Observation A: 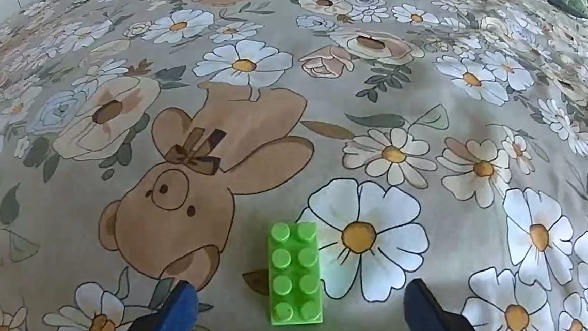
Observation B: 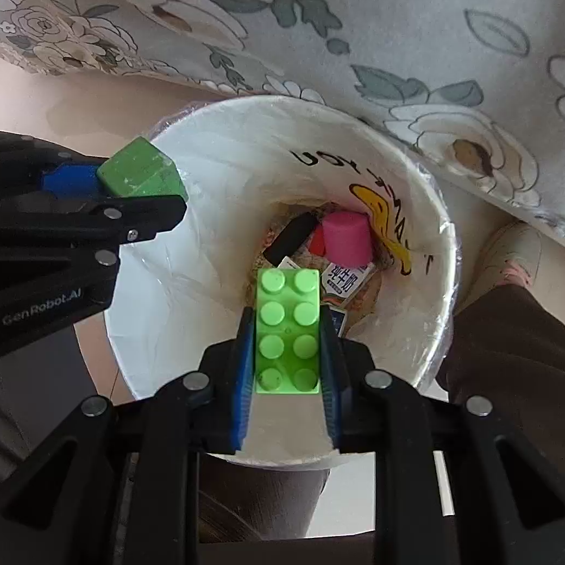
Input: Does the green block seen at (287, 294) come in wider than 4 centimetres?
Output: No
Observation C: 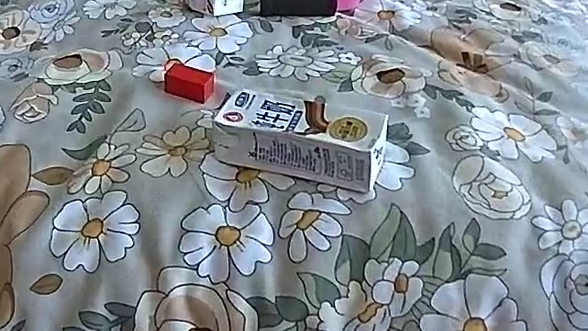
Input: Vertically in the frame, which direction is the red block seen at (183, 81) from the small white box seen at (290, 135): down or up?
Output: Up
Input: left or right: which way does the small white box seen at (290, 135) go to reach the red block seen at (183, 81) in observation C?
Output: Left
